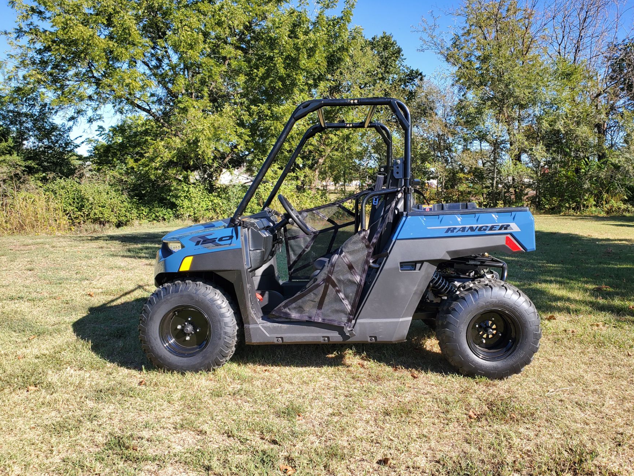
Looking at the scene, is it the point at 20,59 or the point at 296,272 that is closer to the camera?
the point at 296,272

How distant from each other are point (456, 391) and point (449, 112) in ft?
55.5

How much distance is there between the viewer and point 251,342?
3.49 m

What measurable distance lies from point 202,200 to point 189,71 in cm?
522

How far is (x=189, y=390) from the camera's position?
10.8 feet

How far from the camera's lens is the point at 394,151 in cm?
1439

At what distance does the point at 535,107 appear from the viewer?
17.7 metres

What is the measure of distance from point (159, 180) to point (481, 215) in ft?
55.5

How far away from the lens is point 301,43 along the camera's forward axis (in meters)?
17.6

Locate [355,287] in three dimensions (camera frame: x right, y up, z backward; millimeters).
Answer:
(279, -359, -3350)

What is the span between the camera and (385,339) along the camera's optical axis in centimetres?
337

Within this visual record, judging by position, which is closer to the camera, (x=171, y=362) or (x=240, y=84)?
(x=171, y=362)

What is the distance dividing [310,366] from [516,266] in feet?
15.8

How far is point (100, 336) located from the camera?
14.6ft

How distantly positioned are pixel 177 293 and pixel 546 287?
4690 mm

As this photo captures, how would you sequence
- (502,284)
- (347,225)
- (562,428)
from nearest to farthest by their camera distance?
1. (562,428)
2. (502,284)
3. (347,225)

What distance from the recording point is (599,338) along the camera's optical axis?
160 inches

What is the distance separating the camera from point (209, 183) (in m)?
19.3

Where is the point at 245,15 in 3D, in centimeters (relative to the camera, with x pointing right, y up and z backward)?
(-290, 909, -1857)

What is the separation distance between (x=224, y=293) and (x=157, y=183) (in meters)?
15.9

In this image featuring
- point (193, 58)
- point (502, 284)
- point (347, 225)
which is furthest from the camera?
point (193, 58)

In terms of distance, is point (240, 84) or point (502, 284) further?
point (240, 84)

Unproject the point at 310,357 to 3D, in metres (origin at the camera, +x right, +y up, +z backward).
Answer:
(-0.05, -1.01, -3.90)
